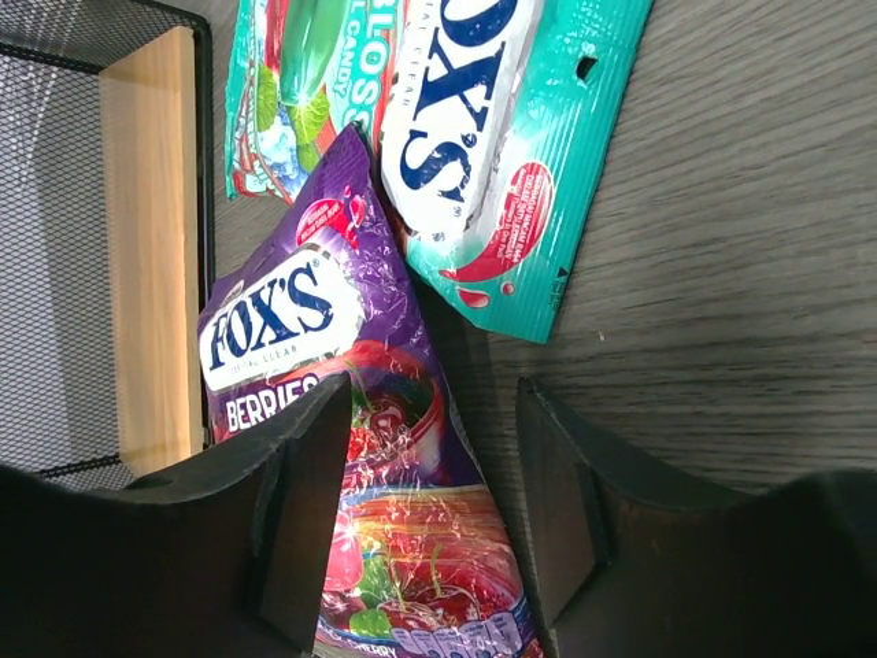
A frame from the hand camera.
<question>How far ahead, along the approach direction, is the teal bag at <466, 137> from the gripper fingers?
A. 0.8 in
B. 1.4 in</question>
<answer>B.</answer>
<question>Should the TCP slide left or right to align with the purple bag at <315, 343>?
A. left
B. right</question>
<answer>A.</answer>
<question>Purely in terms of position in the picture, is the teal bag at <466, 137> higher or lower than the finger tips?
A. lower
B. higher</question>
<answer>B.</answer>
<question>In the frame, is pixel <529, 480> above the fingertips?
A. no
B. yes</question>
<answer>A.</answer>
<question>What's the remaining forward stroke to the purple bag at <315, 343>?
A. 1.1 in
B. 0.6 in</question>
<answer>B.</answer>
